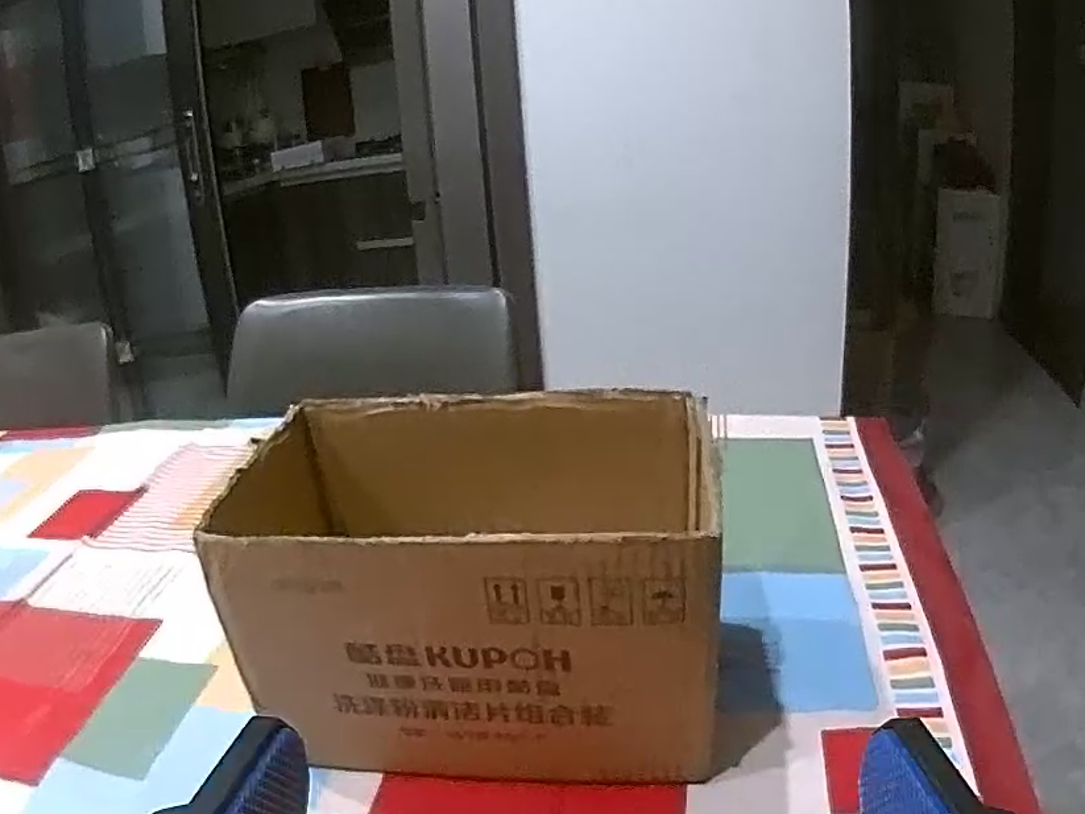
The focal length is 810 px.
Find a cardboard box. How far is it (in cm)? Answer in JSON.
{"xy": [443, 585], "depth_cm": 32.9}
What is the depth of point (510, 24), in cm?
127.5
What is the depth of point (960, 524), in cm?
189.1
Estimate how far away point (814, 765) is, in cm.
39.0
